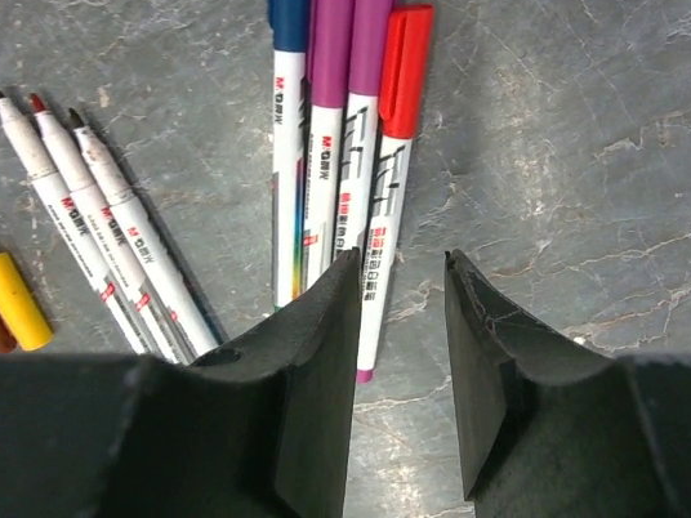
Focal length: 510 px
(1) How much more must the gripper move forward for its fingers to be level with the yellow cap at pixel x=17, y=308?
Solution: The yellow cap at pixel x=17, y=308: 0.6 inches.
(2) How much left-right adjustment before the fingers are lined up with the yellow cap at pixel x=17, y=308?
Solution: Should be 6.1 inches left.
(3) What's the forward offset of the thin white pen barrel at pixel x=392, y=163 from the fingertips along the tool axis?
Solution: 1.4 inches.
